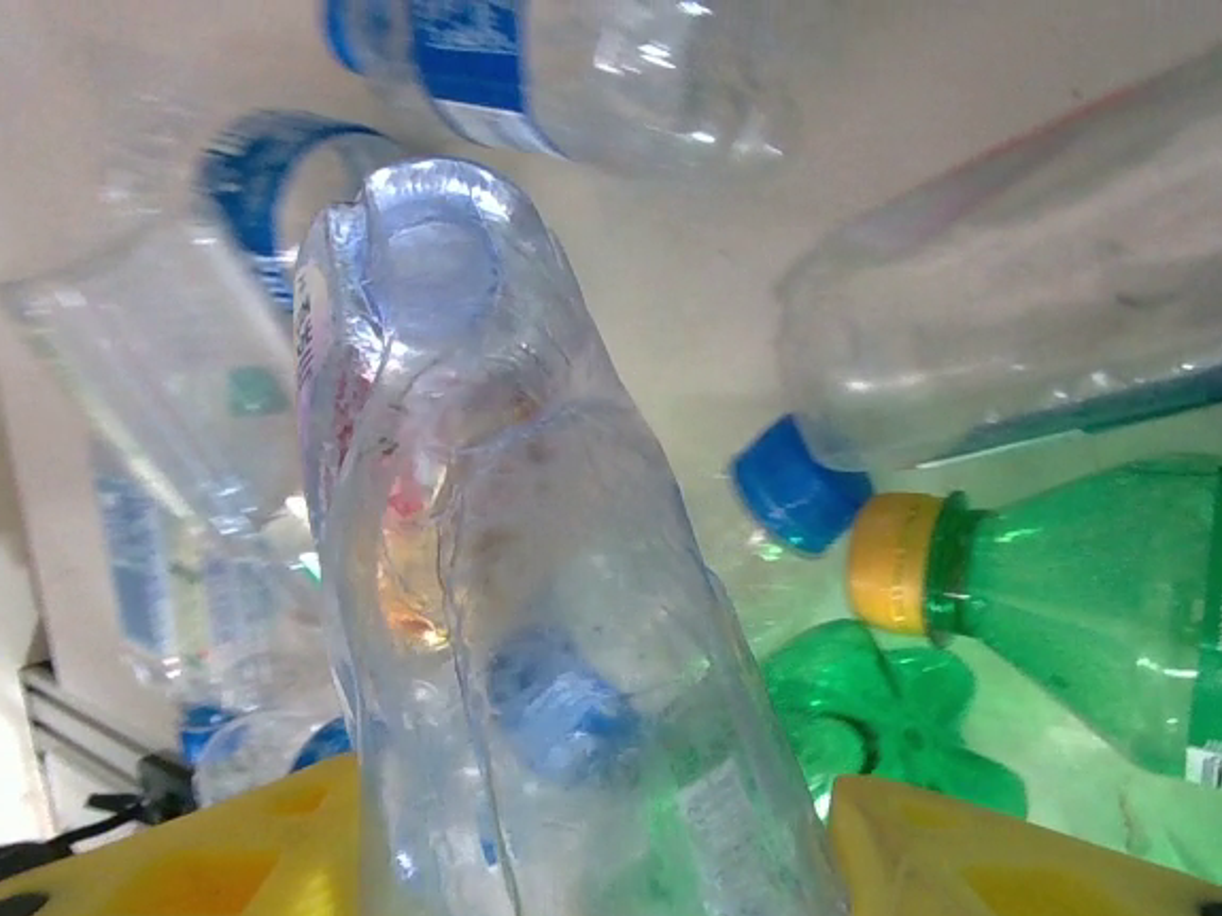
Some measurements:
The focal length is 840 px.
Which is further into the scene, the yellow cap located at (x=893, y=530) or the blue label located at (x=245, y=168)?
the blue label

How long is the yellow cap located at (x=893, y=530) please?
0.027 m

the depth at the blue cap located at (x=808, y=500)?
0.182 m

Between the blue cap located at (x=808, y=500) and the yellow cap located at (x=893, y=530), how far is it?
0.023 m

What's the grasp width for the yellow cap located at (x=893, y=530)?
0.015 m

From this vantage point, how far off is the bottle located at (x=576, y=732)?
0.082 m

